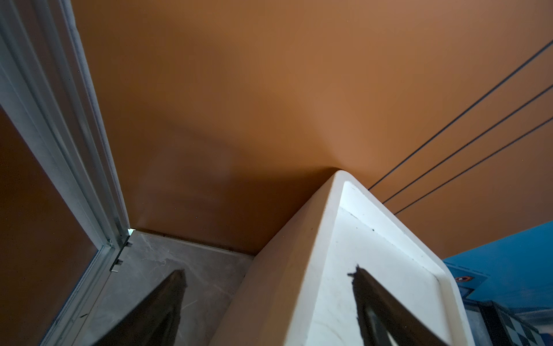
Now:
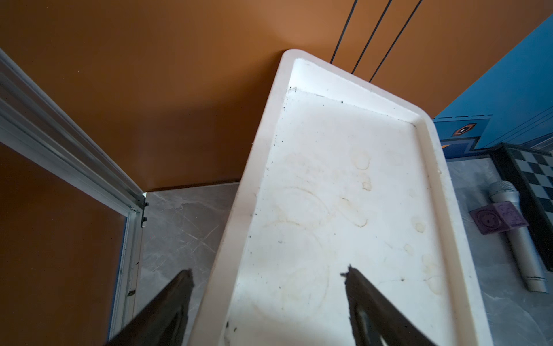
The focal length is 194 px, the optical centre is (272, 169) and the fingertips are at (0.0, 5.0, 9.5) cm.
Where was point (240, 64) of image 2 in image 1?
[288, 163]
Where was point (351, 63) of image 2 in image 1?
[384, 196]
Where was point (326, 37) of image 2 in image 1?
[372, 170]
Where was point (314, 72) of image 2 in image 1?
[357, 196]
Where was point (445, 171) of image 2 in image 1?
out of view
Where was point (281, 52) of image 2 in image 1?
[332, 169]
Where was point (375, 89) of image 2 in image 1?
[408, 232]
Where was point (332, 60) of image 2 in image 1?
[370, 189]
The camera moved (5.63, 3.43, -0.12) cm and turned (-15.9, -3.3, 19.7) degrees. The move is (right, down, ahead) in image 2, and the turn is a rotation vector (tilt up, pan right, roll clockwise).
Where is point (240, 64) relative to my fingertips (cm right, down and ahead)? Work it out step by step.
Match in image 1: (288, 163)
Lens distortion: small
Corrected for the turn = (288, 163) rotated by (15.9, 3.3, -19.7) degrees = (288, 101)
Disparity in x = 288 − 240 = 48 px
Pixels from centre = 288 − 272 = 16 px
Depth = (focal length × move right − pixels from centre × move ahead) ÷ disparity = (194 × 5.63 − 16 × (-0.12)) ÷ 48 = (1092.22 − (-1.92)) ÷ 48 = 1094.14 ÷ 48 = 22.8 cm
Right of the camera ≈ -3.8 cm
Down from the camera ≈ -11.6 cm
From the fingertips = (right, down, depth) − fingertips = (-3.8, -11.6, 22.8) − (0.0, 5.0, 9.5) = (-3.8, -16.6, 13.3) cm
Between the fingers? no
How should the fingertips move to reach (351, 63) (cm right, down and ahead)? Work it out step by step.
Match in image 1: (384, 196)
Lens distortion: small
Corrected for the turn = (384, 196) rotated by (15.9, 3.3, -19.7) degrees = (396, 99)
Disparity in x = 396 − 351 = 45 px
Pixels from centre = 396 − 272 = 124 px
Depth = (focal length × move right − pixels from centre × move ahead) ÷ disparity = (194 × 5.63 − 124 × (-0.12)) ÷ 45 = (1092.22 − (-14.88)) ÷ 45 = 1107.1 ÷ 45 = 24.6 cm
Right of the camera ≈ 10.1 cm
Down from the camera ≈ -12.6 cm
From the fingertips = (right, down, depth) − fingertips = (10.1, -12.6, 24.6) − (0.0, 5.0, 9.5) = (10.1, -17.6, 15.1) cm
Between the fingers? no
